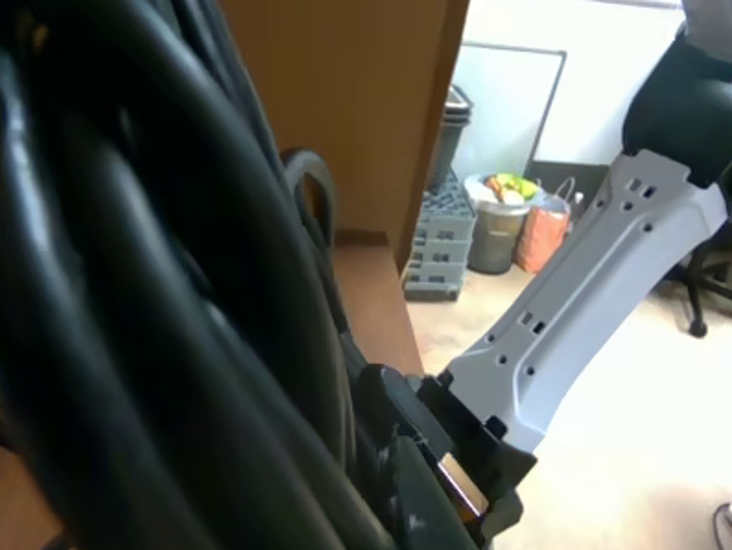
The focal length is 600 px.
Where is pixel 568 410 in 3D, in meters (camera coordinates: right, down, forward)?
(0.618, 0.412, 1.837)

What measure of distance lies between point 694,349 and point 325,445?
7.963ft

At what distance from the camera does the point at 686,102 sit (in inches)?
13.97

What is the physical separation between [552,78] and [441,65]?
1646 millimetres

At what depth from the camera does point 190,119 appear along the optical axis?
6.5 cm

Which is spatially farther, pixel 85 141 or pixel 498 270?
pixel 498 270

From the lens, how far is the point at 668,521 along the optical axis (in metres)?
1.53

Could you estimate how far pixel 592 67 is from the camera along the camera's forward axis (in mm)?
2240

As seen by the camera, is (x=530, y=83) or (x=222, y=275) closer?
(x=222, y=275)

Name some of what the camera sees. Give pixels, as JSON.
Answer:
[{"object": "strands", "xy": [107, 255]}]

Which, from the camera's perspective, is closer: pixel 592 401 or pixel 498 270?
pixel 592 401

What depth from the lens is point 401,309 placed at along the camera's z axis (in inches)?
30.09

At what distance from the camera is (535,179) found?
250.5 cm

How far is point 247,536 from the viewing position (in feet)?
0.20

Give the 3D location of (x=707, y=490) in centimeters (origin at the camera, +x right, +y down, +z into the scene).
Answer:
(92.4, 58.1, 163.1)

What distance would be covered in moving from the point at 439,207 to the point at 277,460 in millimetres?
2103

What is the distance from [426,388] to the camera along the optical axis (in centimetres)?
40.2

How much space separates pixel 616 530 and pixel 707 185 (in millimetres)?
1408
